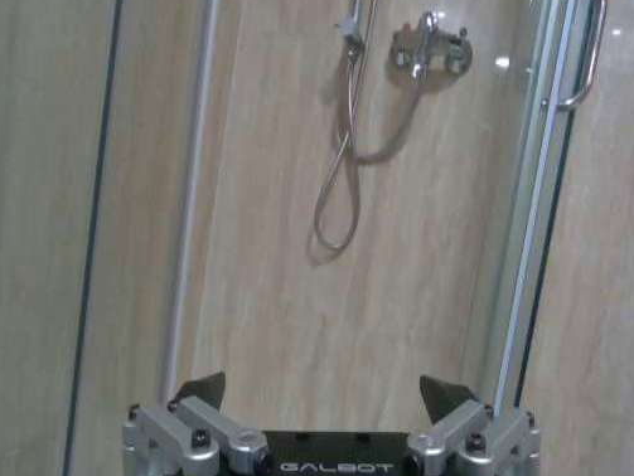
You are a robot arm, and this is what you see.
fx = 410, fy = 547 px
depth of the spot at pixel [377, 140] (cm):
115
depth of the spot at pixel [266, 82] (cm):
124
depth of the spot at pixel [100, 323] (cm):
91
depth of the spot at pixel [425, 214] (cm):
111
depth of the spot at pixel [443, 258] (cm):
110
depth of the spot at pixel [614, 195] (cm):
100
